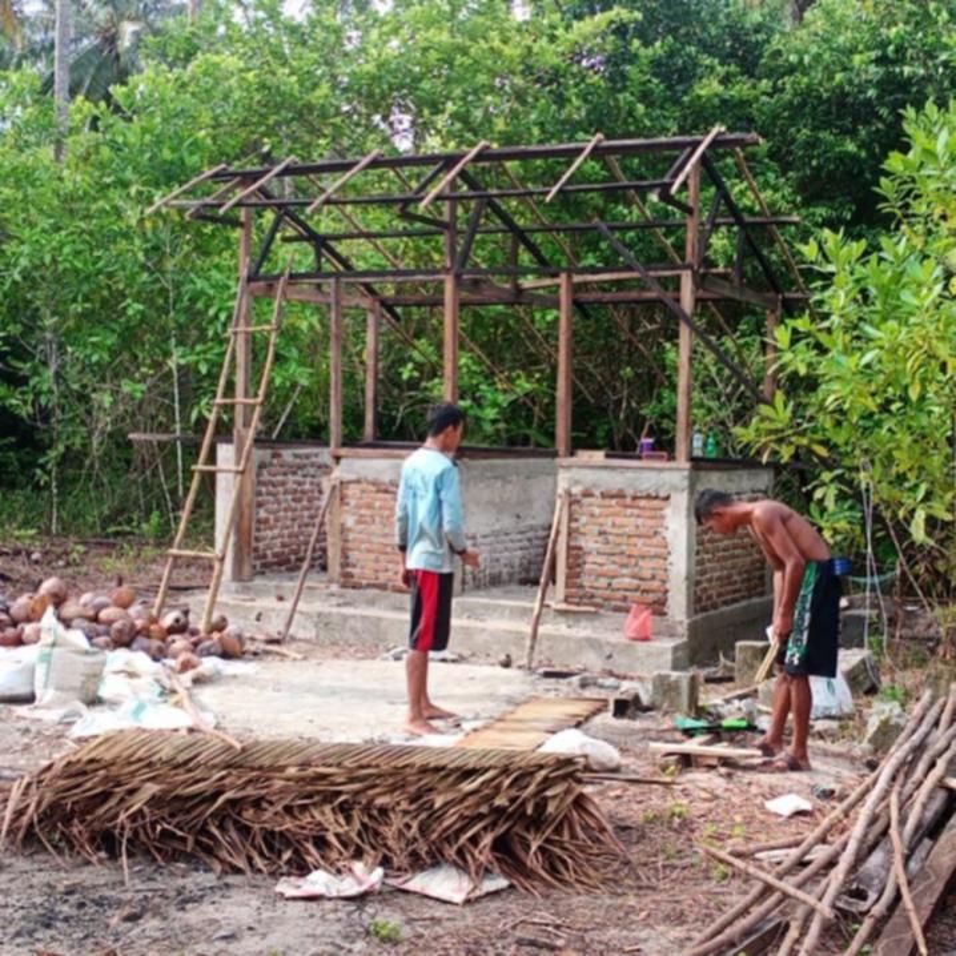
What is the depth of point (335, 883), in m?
4.727
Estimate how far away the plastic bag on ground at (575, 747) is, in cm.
628.9
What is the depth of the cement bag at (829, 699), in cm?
757.8
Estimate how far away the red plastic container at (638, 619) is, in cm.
940.6
